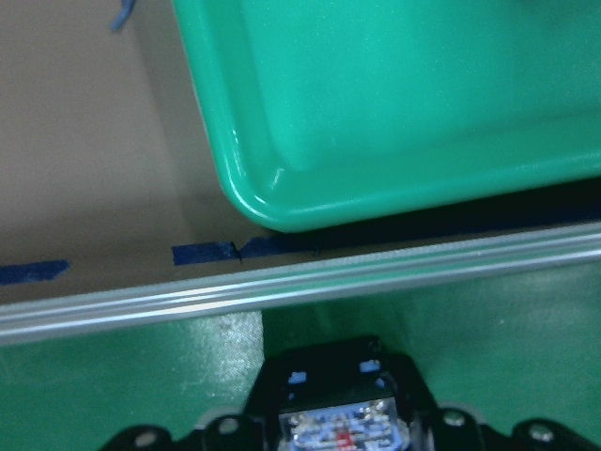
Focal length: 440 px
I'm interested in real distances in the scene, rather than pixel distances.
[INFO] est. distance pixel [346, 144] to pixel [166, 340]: 113 millimetres
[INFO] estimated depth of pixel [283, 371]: 149 millimetres
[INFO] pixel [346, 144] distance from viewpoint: 194 millimetres
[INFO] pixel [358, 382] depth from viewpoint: 138 millimetres
